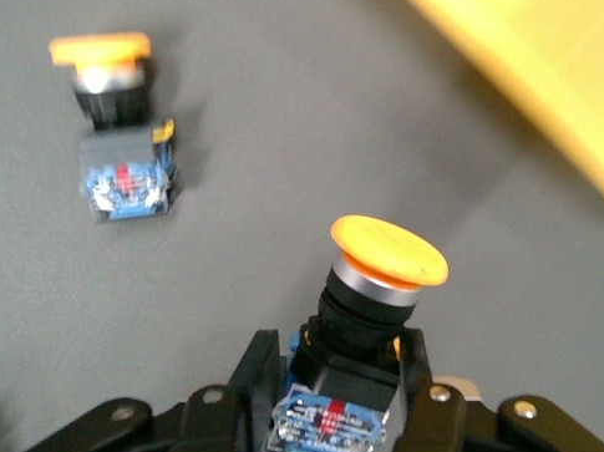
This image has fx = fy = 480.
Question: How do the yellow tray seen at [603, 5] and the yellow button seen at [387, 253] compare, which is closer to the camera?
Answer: yellow button

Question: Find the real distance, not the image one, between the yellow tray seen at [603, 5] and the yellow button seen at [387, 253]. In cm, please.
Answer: 20.9

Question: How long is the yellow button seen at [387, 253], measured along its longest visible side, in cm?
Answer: 3.8

